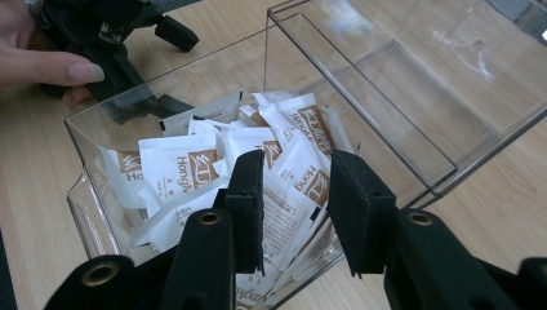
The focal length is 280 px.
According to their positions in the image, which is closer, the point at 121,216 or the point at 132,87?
the point at 121,216

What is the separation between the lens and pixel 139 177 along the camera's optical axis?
184mm

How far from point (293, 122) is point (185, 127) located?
3.25 inches

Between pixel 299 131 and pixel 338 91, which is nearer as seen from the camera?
pixel 338 91

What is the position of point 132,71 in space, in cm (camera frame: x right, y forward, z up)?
(-11.3, 22.3, 6.6)

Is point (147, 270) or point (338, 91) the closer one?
point (147, 270)

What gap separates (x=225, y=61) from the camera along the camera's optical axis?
19.4 cm

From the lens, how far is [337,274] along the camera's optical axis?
0.717 ft

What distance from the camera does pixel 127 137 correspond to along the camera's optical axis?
20.2cm

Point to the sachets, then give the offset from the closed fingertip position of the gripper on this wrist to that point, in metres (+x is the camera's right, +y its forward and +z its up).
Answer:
(280, 209), offset (-0.004, 0.064, -0.028)

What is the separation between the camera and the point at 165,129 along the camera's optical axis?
207 millimetres

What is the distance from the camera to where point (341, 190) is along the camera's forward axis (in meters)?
0.09

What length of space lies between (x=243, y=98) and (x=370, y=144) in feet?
0.38

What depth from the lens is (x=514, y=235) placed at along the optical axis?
0.787ft

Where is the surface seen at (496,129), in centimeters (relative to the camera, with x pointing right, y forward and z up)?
(23.0, 28.7, 2.6)

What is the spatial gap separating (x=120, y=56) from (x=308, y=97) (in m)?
0.15

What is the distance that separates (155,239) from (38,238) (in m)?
0.15

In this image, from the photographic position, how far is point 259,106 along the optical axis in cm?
21.6
